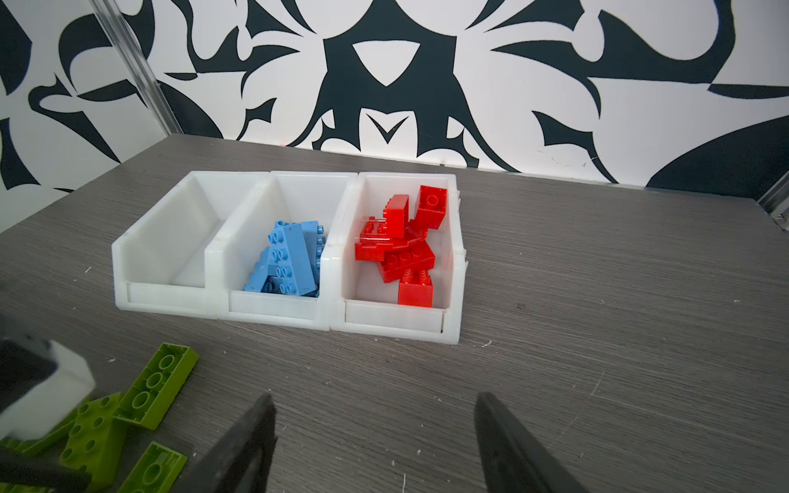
After a horizontal flip of the picture, would the light blue lego at (286, 238) sit further to the right or left than the lime green brick at (149, 397)?
A) right B) left
B
If you slide a card upward over the picture from the bottom, which of the light blue lego at (286, 238) or the lime green brick at (149, 397) disappears sooner?
A) the light blue lego B) the lime green brick
B
If I exchange the positions of the light blue lego at (286, 238) and the lime green brick at (149, 397), which way does the light blue lego at (286, 238) travel in this photo, left or right?
A) left B) right
A
